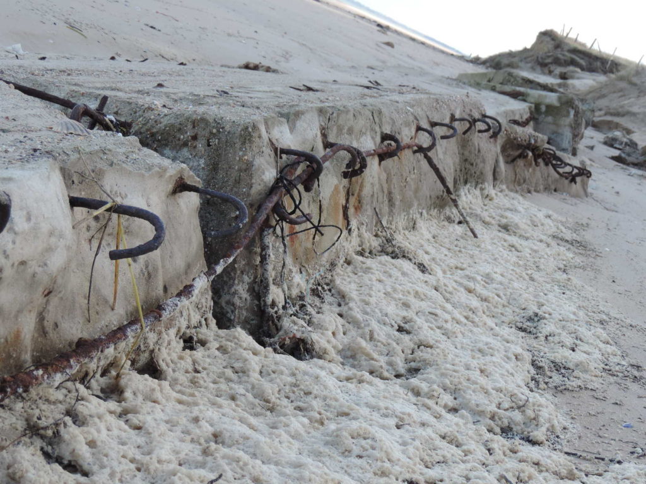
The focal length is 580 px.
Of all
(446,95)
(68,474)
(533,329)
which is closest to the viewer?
(68,474)

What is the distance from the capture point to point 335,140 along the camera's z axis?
257 centimetres

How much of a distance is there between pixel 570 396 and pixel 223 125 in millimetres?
1572

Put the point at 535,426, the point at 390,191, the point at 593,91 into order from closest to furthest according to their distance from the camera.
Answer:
the point at 535,426 → the point at 390,191 → the point at 593,91

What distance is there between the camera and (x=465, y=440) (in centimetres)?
162

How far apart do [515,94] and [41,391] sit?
747 centimetres

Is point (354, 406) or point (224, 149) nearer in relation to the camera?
point (354, 406)

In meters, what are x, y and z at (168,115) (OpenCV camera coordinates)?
(-0.55, -0.46, 2.09)

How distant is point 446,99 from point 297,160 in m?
2.14

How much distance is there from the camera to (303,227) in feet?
7.36

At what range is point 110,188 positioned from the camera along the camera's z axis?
1400 mm

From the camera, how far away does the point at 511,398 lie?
192 centimetres

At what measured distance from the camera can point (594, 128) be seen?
478 inches

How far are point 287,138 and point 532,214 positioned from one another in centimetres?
270

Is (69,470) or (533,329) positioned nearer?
(69,470)

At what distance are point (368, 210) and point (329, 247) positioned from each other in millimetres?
519

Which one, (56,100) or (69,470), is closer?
(69,470)

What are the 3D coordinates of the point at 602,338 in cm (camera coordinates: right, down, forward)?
(124, 43, 259)

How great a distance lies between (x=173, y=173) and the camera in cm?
160

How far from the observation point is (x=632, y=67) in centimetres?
1694

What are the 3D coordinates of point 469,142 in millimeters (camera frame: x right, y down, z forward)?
(1050, -711, 4164)

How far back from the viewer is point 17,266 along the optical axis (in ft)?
3.56

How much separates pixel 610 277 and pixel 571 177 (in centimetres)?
240
